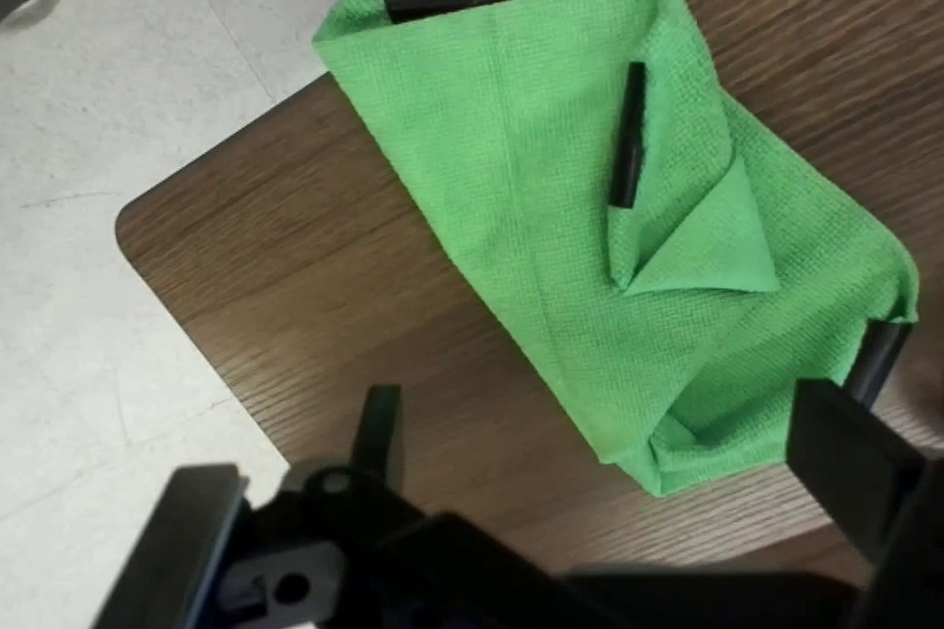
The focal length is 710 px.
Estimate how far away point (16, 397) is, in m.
1.25
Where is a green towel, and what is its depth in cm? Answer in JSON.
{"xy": [697, 297], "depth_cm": 28.4}
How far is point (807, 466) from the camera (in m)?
0.15
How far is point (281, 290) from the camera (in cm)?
30.8
